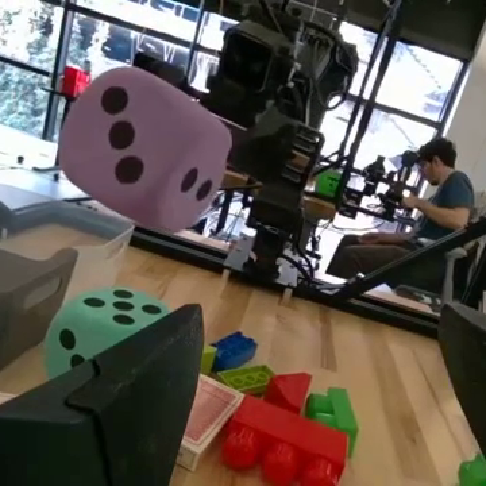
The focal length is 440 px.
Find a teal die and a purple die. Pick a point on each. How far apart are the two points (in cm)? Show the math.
Teal die: at (107, 315), depth ~ 34.5 cm
Purple die: at (146, 143), depth ~ 26.4 cm
Difference in the image plane ~ 13.0 cm
Depth difference = 34.5 - 26.4 = 8.1 cm
Distance = sqrt(difference in the image plane**2 + depth difference**2) = sqrt(13.0**2 + 8.1**2) = 15.3 cm
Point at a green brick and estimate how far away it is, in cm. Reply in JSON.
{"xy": [249, 380], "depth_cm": 43.0}
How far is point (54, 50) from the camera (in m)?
4.11
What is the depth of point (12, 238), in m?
0.61
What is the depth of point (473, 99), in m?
4.10
